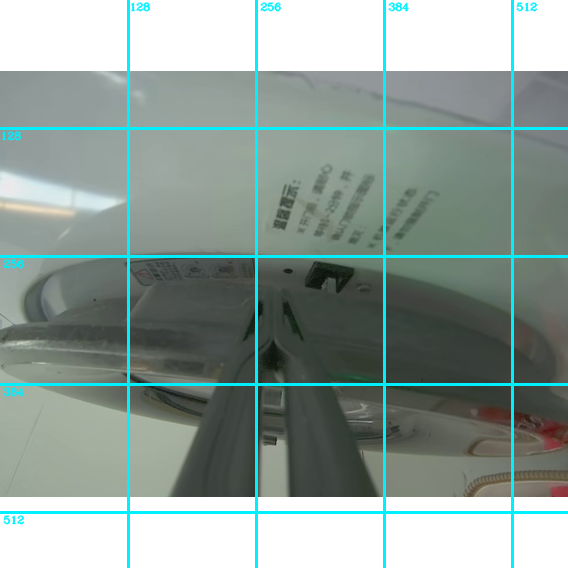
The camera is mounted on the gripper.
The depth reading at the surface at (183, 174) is 9.2cm.
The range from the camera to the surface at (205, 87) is 6.8cm.
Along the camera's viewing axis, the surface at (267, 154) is 8.4cm out.
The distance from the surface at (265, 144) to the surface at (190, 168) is 2.6cm.
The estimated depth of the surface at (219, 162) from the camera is 8.7cm.
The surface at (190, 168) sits 9.0cm from the camera.
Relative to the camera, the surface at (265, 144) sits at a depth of 8.2cm.
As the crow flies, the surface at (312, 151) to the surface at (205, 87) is 3.2cm.
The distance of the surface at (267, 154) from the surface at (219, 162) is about 1.5cm.
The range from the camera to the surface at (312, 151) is 8.3cm.
